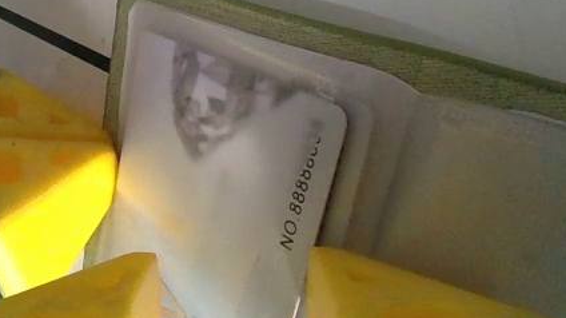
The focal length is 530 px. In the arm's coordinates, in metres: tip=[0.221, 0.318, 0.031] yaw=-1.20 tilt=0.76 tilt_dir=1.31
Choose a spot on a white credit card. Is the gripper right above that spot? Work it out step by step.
White credit card: pixel (219, 173)
Where the gripper would land: (261, 260)
Offset right in the picture ~ -0.010 m
Offset up in the picture ~ 0.016 m
Picture right, in the arm's axes = (cos(yaw), sin(yaw)) = (cos(-1.20), sin(-1.20)) = (0.362, -0.932)
Picture up, in the arm's axes = (-sin(yaw), cos(yaw)) = (0.932, 0.362)
Move = offset right * picture right + offset up * picture up = -0.010 * (0.362, -0.932) + 0.016 * (0.932, 0.362) = (0.011, 0.015) m
Target = tip + move = (0.221, 0.318) + (0.011, 0.015) = (0.232, 0.333) m
Distance to move = sqrt(0.011**2 + 0.015**2) = 0.019 m
Lined up (within 0.02 m)? 0.019 < 0.02, so yes
